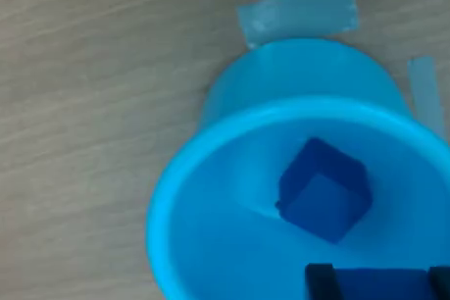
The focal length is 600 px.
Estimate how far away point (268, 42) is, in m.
0.23
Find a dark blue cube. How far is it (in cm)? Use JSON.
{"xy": [325, 197], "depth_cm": 22.3}
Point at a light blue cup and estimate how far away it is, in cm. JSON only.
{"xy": [227, 261], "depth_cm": 22.0}
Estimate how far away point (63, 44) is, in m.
0.23
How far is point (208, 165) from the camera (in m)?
0.23
